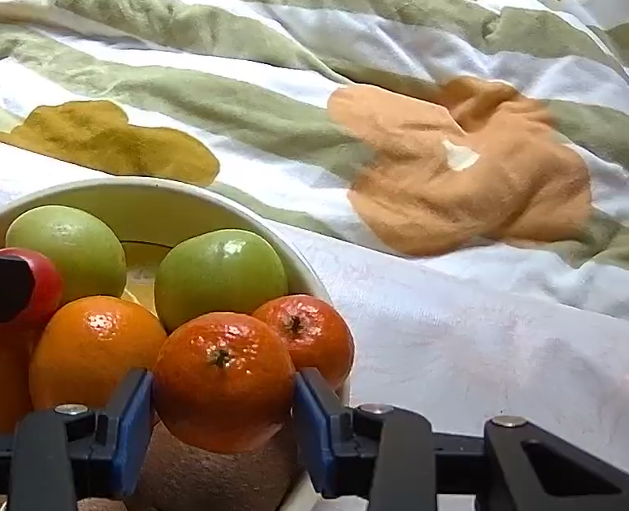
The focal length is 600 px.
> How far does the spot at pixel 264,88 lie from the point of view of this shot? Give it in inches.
24 in.
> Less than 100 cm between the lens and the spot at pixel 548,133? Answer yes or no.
Yes.
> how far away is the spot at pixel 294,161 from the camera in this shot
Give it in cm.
58 cm.
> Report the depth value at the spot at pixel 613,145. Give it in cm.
58 cm.
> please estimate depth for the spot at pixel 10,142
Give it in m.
0.59 m.
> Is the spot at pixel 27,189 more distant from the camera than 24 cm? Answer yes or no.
Yes.
